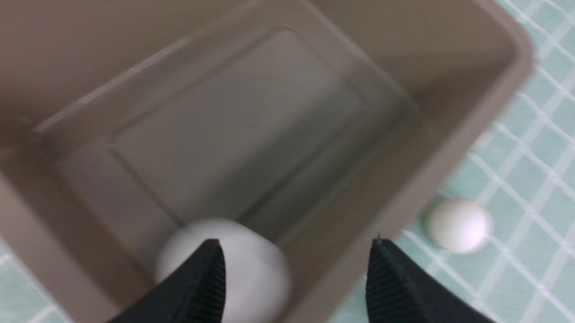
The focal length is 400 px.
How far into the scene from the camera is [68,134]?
0.876ft

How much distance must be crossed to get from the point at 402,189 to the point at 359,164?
9.8 centimetres

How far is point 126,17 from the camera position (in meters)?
0.247

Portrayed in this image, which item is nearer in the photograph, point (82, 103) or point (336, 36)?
point (82, 103)

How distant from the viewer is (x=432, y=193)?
21.1cm

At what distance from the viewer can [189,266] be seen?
3.72 inches

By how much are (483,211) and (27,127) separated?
0.305 m

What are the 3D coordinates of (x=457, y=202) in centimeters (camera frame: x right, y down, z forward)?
(12.3, 2.6, 29.7)

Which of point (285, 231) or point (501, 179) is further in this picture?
point (501, 179)

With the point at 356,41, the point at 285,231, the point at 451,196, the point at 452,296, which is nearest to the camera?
the point at 452,296

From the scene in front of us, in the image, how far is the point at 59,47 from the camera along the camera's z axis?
22.5 centimetres

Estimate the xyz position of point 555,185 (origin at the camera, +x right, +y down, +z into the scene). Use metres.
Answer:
(0.229, 0.017, 0.351)

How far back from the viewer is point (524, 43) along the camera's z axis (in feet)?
0.909

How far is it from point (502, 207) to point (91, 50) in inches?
12.55

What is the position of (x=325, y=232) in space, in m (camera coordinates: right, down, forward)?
(0.023, 0.041, 0.252)

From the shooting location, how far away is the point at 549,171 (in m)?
0.356

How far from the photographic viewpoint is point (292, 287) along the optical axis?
21.3 centimetres

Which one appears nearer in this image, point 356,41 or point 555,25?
point 356,41

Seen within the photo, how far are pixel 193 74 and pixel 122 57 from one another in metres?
0.056

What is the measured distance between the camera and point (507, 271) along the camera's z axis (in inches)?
12.07

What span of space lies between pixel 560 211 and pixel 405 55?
0.184 metres

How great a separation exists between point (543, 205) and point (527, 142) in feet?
0.194

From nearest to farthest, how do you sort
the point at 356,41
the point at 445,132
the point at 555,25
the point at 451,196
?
the point at 445,132, the point at 451,196, the point at 356,41, the point at 555,25
